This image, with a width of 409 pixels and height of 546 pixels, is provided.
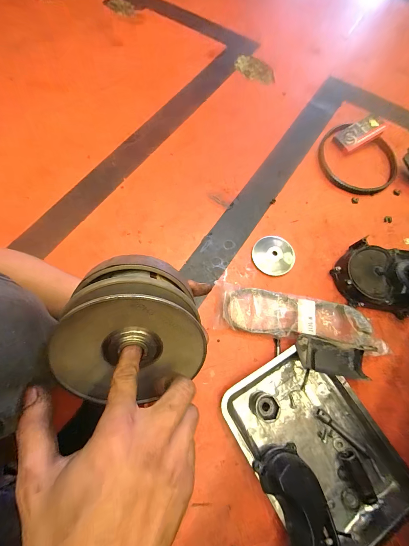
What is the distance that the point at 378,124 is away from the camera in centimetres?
77.0

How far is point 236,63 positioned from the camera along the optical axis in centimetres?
91.1

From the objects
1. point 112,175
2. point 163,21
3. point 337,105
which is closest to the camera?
point 112,175

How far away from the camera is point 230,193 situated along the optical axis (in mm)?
696

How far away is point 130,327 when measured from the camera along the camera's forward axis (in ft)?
0.658

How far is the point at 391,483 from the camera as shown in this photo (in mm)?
446

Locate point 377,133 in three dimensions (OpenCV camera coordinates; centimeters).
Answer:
(57.4, -46.3, 76.8)

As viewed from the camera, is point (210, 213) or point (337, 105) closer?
point (210, 213)

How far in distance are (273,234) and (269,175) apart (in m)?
0.216

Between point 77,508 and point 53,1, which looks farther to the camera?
point 53,1

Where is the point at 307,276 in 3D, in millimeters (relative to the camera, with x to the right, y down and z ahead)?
(274, 10, 612)

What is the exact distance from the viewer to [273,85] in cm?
87.8

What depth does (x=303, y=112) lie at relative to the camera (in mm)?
831

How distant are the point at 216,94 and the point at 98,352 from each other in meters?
0.971

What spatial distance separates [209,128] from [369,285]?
67.4 centimetres

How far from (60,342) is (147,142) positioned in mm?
764

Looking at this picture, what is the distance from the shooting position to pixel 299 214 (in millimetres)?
683

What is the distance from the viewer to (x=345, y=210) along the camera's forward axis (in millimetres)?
706

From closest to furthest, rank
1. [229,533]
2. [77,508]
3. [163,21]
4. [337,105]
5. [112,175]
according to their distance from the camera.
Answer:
[77,508] → [229,533] → [112,175] → [337,105] → [163,21]

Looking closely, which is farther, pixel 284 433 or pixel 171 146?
pixel 171 146

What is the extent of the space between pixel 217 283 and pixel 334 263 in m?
0.334

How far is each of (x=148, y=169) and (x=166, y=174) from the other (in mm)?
57

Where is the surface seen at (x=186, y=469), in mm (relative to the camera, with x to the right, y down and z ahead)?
(-13, 141, 161)
